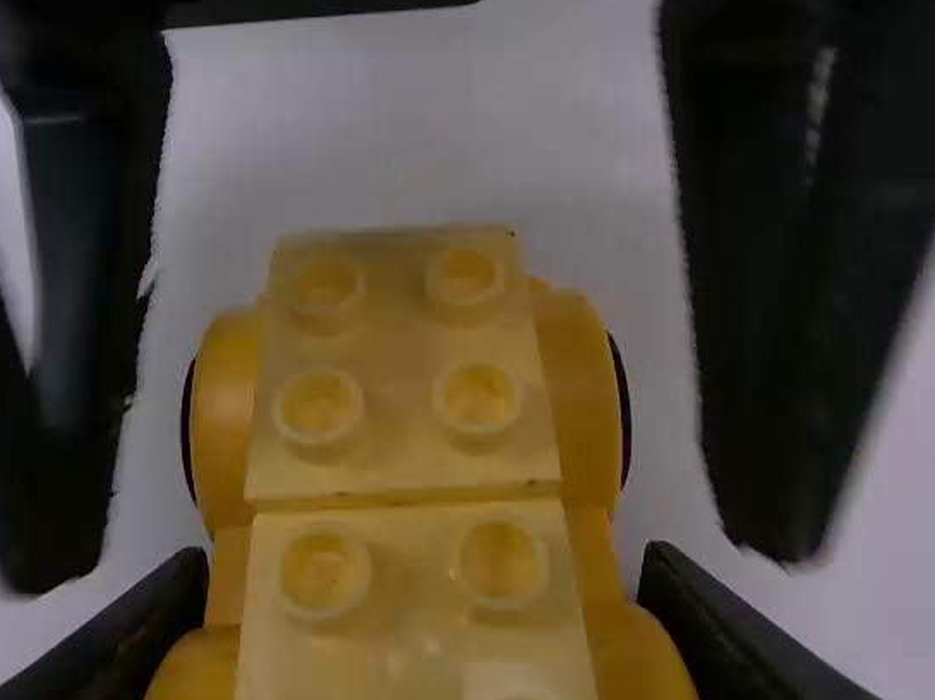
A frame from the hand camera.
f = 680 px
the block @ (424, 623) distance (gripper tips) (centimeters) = 4.0
